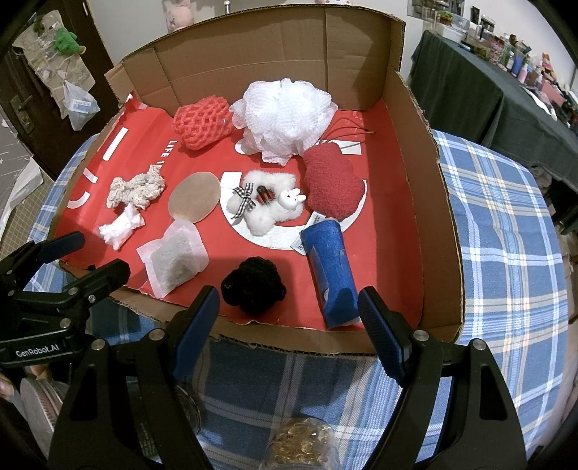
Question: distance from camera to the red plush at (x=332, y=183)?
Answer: It's 6.4in away.

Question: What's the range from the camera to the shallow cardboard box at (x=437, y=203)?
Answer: It's about 4.2in away.

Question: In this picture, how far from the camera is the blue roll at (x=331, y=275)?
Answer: 5.6in or so.

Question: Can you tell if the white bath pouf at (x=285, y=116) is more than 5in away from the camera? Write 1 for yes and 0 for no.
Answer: 1

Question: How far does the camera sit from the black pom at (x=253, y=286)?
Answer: The black pom at (x=253, y=286) sits about 5.3in away.

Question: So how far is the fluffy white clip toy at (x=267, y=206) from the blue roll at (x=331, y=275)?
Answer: 2.9in or so.

